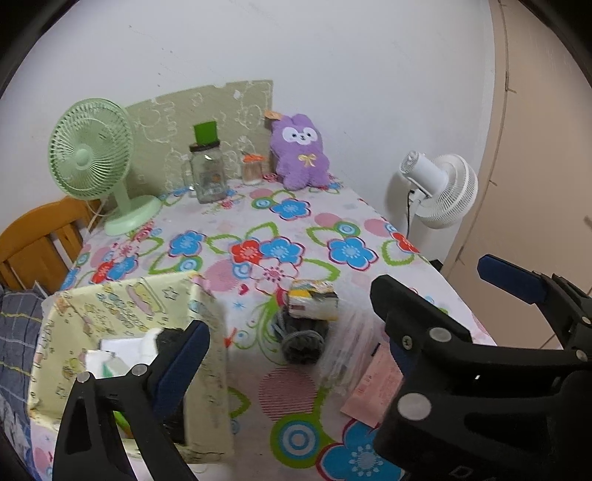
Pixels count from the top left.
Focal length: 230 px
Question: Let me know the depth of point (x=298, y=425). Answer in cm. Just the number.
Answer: 16.9

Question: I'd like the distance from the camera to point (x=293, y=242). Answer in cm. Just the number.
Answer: 37.6

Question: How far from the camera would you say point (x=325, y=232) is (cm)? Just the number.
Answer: 39.9

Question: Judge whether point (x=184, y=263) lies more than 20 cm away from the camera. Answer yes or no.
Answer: yes

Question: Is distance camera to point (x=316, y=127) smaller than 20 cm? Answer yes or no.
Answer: no

